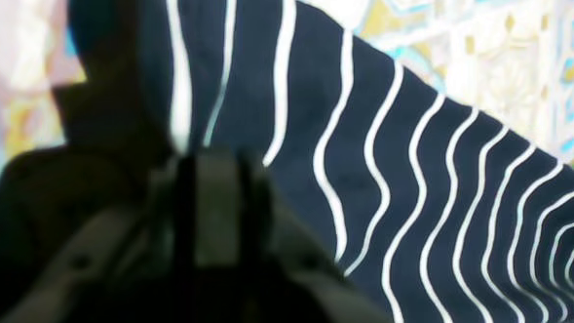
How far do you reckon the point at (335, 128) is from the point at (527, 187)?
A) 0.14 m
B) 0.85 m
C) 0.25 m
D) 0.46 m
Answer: A)
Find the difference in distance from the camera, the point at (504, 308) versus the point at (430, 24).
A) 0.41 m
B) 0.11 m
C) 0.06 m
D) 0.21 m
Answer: C)
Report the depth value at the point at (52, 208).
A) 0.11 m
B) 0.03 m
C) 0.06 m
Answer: A)
